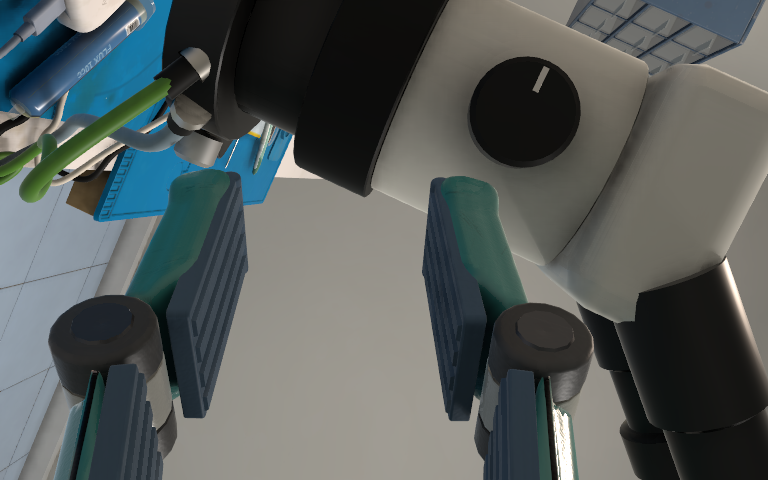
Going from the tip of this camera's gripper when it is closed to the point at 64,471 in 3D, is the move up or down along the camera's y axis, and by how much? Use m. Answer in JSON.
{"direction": "down", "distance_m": 0.025}

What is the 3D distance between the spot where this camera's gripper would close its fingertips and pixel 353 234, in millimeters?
2364

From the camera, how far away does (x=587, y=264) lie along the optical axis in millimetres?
188

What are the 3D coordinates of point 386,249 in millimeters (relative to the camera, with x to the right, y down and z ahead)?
(9, 34, 2493)

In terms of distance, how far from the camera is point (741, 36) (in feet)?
3.610

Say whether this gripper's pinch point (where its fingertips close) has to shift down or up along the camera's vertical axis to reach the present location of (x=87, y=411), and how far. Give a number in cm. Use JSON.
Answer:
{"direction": "down", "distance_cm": 1.7}

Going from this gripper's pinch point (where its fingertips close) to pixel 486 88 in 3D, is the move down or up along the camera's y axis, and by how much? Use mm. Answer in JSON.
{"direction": "up", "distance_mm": 43}

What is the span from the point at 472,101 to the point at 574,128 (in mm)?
27

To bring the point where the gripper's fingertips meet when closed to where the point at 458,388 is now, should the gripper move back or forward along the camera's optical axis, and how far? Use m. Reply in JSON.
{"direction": "back", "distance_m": 0.021}

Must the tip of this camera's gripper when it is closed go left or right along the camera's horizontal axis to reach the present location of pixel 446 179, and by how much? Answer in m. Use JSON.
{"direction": "right", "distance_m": 0.022}

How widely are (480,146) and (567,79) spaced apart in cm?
2.7

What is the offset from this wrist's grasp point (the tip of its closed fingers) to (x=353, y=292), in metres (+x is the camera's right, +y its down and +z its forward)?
(-0.101, 0.186, 2.379)

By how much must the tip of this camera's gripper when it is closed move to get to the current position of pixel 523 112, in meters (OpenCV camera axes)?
(0.045, -0.037, 0.039)

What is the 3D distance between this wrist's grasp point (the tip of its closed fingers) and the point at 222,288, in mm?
23

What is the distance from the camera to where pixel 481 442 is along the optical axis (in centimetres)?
11.3

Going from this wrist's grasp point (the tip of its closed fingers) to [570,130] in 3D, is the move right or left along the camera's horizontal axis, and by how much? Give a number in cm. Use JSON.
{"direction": "right", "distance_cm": 5.7}

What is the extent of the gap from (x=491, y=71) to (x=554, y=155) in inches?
1.05

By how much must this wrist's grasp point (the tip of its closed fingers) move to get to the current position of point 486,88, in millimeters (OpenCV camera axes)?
(36, -43, 39)

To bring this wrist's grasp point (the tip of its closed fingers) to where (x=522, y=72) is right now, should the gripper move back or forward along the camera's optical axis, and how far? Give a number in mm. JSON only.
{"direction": "forward", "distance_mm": 38}

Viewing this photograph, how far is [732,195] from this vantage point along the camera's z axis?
181 millimetres
